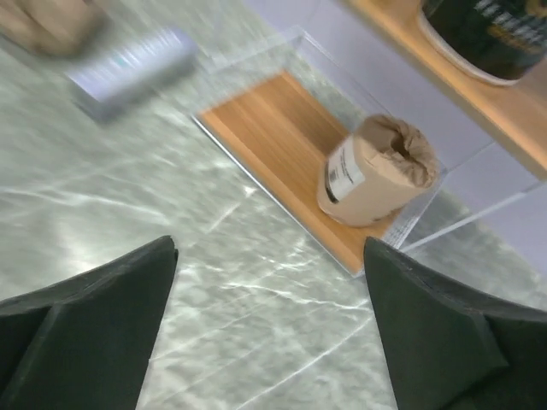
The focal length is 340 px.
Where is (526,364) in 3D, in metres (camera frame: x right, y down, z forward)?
(0.039, 0.026, 0.053)

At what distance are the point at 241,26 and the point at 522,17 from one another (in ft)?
1.552

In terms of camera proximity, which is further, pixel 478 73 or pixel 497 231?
pixel 497 231

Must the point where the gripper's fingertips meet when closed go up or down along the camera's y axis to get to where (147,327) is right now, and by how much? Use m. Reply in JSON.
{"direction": "down", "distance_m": 0.026}

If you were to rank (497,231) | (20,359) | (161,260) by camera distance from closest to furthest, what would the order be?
(20,359), (161,260), (497,231)

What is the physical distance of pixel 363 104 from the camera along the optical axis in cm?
59.4

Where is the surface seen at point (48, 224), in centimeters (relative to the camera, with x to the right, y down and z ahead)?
(-22.8, 2.1, 32.7)

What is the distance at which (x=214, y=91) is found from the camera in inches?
19.21

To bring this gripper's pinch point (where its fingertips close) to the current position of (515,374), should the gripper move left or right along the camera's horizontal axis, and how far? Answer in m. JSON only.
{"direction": "right", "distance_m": 0.045}

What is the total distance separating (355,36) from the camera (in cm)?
53.7

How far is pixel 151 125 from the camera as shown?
1.384 feet

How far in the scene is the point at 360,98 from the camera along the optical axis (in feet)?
1.942

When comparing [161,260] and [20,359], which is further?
[161,260]

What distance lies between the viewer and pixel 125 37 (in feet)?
1.552

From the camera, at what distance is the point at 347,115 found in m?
0.574

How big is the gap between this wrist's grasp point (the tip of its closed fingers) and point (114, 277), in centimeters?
6.7

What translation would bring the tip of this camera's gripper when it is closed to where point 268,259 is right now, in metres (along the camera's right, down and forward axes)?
(-0.008, 0.048, 0.248)

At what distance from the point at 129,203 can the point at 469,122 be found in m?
0.497

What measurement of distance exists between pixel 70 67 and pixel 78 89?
0.072 meters

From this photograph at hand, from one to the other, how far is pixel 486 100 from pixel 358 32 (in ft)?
1.175

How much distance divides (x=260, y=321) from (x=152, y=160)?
0.225 meters

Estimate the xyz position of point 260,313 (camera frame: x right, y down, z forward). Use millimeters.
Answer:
(-21, 120, 364)

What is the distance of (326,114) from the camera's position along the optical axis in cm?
53.8

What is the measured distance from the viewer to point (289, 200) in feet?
1.421

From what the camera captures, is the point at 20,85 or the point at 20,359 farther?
the point at 20,85

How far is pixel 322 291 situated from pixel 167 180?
227 mm

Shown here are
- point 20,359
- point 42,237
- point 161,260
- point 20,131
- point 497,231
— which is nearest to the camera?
point 20,359
